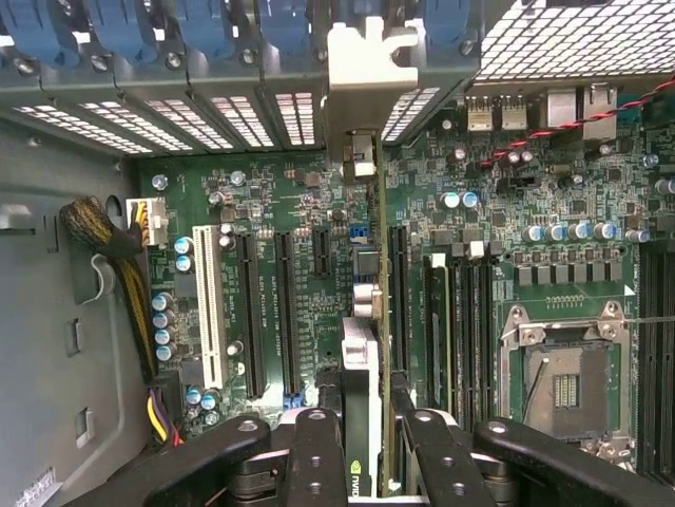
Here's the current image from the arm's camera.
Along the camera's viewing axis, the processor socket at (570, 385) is 9.4 inches out.
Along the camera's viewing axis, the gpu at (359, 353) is 5.4 inches out.
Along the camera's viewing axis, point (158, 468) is 3.2 inches out.
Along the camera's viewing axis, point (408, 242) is 9.0 inches out.
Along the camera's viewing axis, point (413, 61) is 4.6 inches out.
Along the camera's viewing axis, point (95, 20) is 3.9 inches out.
